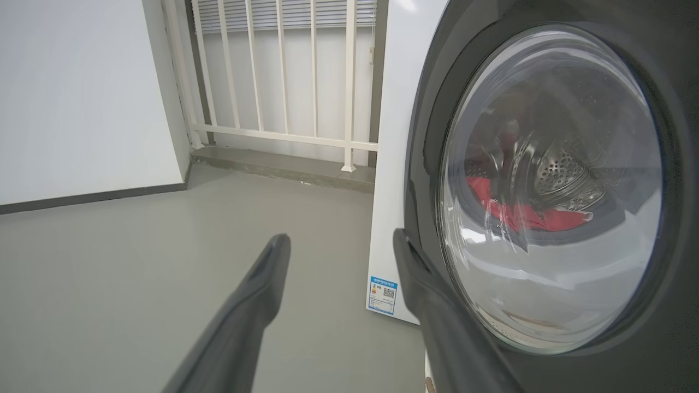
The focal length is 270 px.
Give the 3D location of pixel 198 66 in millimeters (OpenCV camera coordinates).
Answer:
(-810, -667, 1446)

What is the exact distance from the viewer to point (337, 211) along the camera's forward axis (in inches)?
45.30

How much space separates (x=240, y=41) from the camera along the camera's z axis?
4.283 feet

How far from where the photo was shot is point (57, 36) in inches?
38.50

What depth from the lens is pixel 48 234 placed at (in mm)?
907

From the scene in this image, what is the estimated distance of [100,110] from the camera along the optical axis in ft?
3.69

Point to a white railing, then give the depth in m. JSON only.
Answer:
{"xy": [284, 82], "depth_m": 1.291}

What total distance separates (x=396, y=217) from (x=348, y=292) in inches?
12.44

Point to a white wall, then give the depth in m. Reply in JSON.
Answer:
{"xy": [82, 93], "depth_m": 1.077}

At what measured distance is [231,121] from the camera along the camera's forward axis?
60.42 inches

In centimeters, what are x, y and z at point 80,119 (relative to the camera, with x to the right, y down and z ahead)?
(-114.6, -29.5, 110.5)

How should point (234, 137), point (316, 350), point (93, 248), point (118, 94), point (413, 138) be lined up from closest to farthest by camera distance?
point (413, 138)
point (316, 350)
point (93, 248)
point (118, 94)
point (234, 137)

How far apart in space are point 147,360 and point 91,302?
28.0 cm

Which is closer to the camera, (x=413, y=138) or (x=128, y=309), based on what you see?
(x=413, y=138)

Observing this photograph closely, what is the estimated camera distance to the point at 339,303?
69.8 centimetres

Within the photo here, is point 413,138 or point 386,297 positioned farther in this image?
point 386,297

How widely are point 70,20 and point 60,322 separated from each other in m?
1.13

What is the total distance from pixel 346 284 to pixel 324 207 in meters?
0.48

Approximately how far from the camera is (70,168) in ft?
3.76
